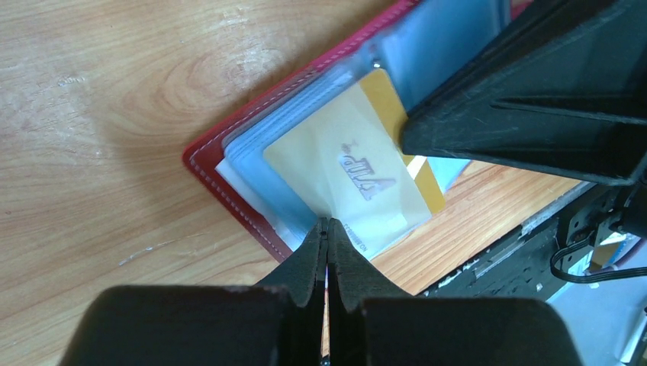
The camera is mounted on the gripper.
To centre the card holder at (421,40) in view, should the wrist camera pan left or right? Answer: right
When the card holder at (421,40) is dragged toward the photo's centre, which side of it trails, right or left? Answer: right
